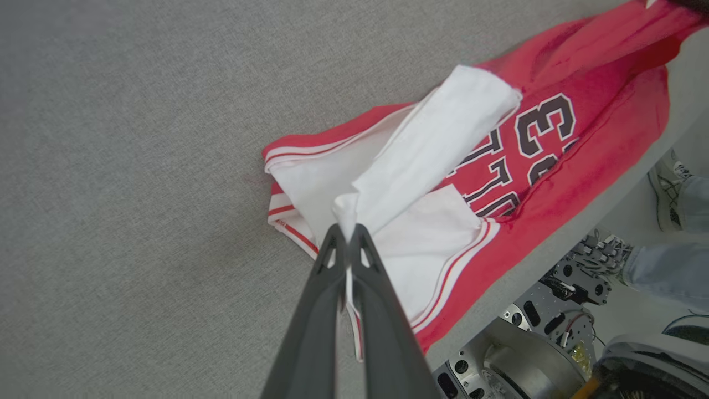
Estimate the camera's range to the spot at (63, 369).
0.177 m
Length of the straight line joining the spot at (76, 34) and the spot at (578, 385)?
0.702 m
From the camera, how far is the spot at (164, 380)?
0.192 m
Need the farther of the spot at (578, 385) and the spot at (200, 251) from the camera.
the spot at (578, 385)
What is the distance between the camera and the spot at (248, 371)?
0.207 m
